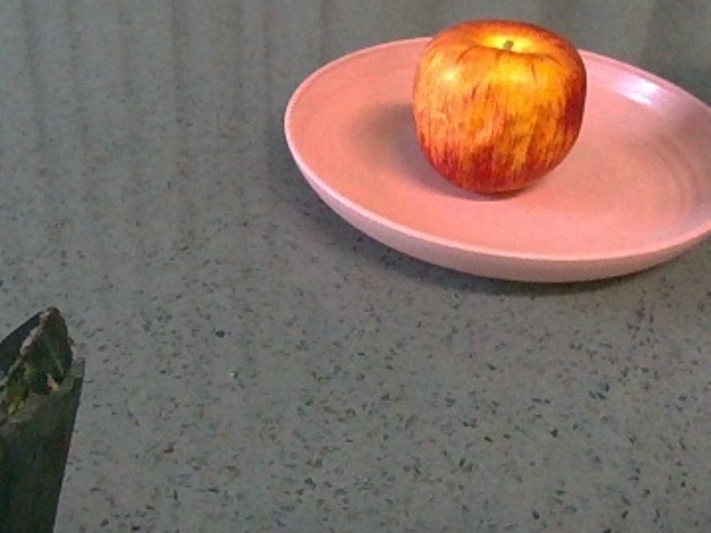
The true width of the round red-and-yellow streaked apple at 500,83 is 0.07 meters.
The z-distance from the camera to the plate at 654,172 is 0.34 meters.
